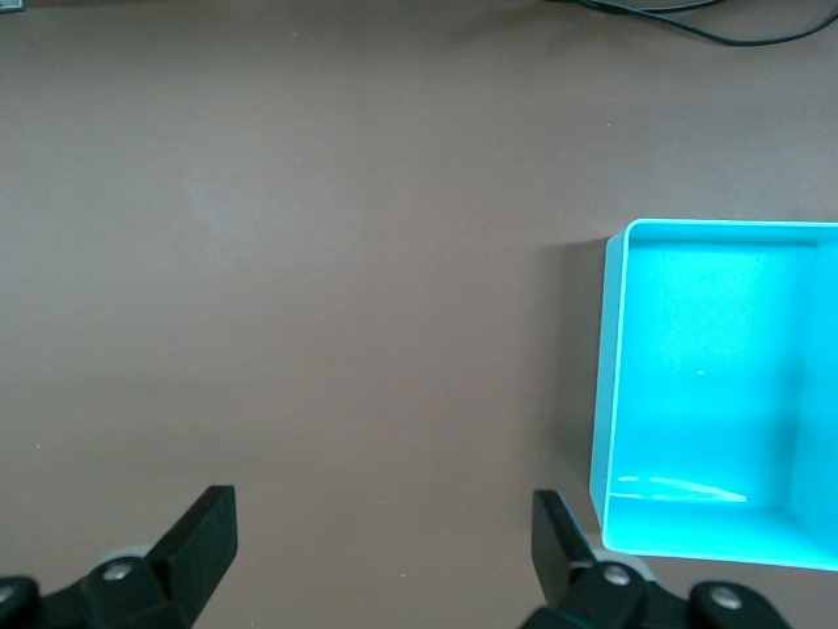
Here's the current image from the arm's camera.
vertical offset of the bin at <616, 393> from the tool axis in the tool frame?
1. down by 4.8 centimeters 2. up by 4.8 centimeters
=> 1
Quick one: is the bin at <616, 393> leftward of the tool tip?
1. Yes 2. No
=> 2
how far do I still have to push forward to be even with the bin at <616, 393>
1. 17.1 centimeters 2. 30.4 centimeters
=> 2
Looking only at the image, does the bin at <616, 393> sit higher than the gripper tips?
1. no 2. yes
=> 2
